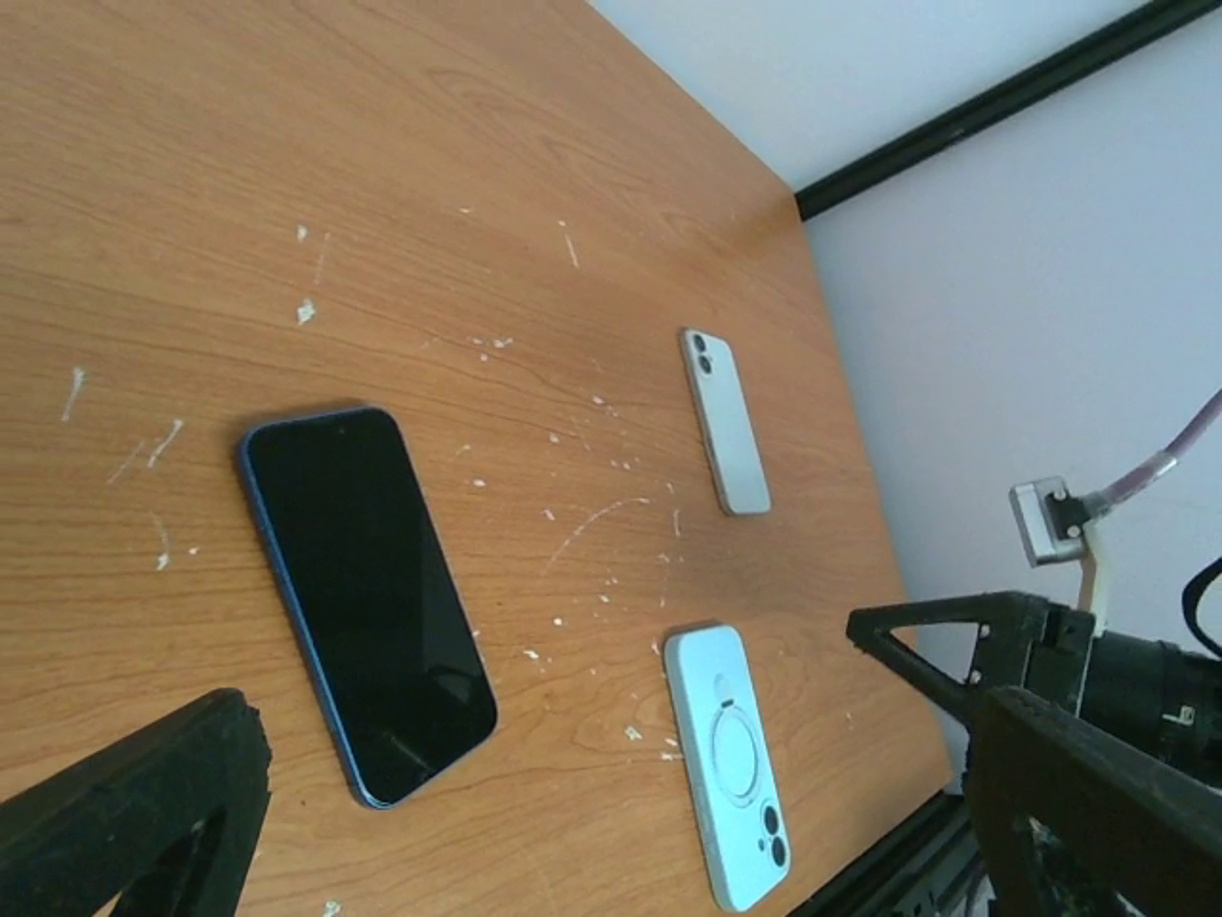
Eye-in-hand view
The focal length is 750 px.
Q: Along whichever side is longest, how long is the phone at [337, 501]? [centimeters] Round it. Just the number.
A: 15
